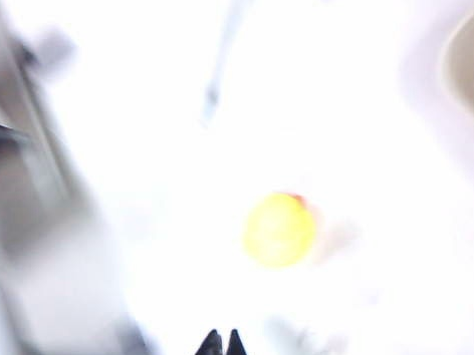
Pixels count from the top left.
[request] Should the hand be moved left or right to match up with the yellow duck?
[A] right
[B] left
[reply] [A]
